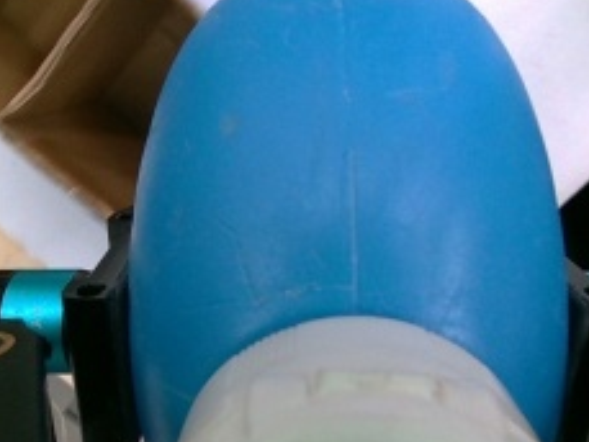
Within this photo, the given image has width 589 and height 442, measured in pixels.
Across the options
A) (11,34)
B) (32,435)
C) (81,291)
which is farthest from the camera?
(11,34)

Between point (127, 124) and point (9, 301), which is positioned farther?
point (127, 124)

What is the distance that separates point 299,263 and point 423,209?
18 mm

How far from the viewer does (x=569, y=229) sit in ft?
1.785

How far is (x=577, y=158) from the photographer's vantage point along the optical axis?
1.373 ft

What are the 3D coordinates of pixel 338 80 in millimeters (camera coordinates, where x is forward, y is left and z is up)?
(79, -6, 20)

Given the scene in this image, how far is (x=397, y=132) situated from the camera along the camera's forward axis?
0.253 feet

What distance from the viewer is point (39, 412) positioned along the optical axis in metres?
0.059

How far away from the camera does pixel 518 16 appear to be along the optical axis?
1.288ft

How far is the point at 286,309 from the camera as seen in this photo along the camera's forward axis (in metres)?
0.070

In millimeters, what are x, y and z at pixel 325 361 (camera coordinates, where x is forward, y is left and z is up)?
(61, -3, -15)

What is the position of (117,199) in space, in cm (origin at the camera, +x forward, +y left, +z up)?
(27.6, 8.9, 1.1)

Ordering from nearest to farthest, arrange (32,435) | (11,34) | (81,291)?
(32,435)
(81,291)
(11,34)

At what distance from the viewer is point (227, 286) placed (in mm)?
72

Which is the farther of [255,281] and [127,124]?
[127,124]

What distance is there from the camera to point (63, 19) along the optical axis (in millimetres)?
382

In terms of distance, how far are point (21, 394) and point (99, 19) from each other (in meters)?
0.227

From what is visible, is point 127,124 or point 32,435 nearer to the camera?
point 32,435

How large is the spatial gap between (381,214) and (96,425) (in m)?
0.054

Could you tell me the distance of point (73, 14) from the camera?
1.252 feet

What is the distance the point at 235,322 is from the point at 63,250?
0.400 metres

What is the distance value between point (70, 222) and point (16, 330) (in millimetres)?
377
